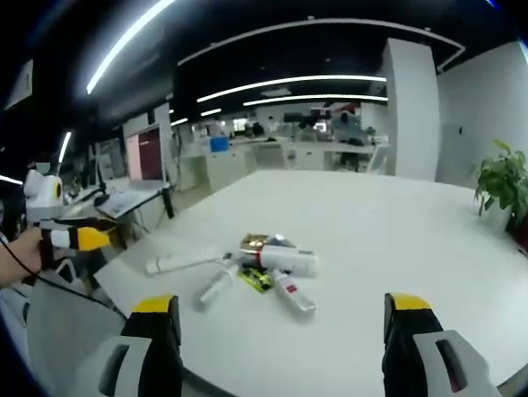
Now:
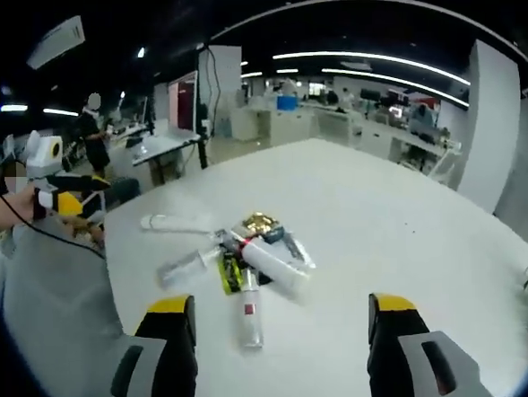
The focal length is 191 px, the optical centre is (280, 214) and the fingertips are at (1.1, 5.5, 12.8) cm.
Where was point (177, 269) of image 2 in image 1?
[211, 288]
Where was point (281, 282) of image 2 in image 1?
[298, 270]
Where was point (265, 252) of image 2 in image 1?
[277, 253]
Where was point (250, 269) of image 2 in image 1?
[271, 268]
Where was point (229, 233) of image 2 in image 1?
[239, 252]
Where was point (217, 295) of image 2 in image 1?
[255, 296]
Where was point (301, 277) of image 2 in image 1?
[312, 260]
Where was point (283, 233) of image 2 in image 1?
[279, 241]
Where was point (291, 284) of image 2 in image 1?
[306, 268]
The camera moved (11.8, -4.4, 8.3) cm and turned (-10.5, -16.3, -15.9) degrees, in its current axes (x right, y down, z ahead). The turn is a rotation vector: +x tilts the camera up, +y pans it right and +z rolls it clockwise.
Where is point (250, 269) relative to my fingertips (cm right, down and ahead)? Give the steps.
Same point in image 1: (271, 268)
Lens distortion: small
Without the rotation = (271, 268) rotated by (10.5, 16.3, 15.9) degrees = (315, 236)
Parallax in x = 315 - 250 = 65 px
Pixels from centre = 315 - 280 = 35 px
Depth = (focal length * move right - pixels from centre * move ahead) / parallax = (191 * 11.8 - 35 * 8.3) / 65 = (2253.8 - 290.5) / 65 = 1963.3 / 65 = 30.2 cm
Right of the camera ≈ -5.0 cm
Down from the camera ≈ 9.0 cm
From the fingertips = (right, down, depth) - fingertips = (-5.0, 9.0, 30.2) - (1.1, 5.5, 12.8) = (-6.1, 3.5, 17.4) cm
Would closing now pinch that exact spot? no
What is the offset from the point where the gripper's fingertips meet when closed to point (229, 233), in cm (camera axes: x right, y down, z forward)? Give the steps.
Same point in image 1: (239, 252)
Lens distortion: small
Without the rotation = (239, 252) rotated by (10.5, 16.3, 15.9) degrees = (290, 211)
Parallax in x = 290 - 229 = 61 px
Pixels from centre = 290 - 280 = 10 px
Depth = (focal length * move right - pixels from centre * move ahead) / parallax = (191 * 11.8 - 10 * 8.3) / 61 = (2253.8 - 83) / 61 = 2170.8 / 61 = 35.6 cm
Right of the camera ≈ -9.8 cm
Down from the camera ≈ 3.6 cm
From the fingertips = (right, down, depth) - fingertips = (-9.8, 3.6, 35.6) - (1.1, 5.5, 12.8) = (-10.9, -1.9, 22.8) cm
Would closing now pinch that exact spot? no
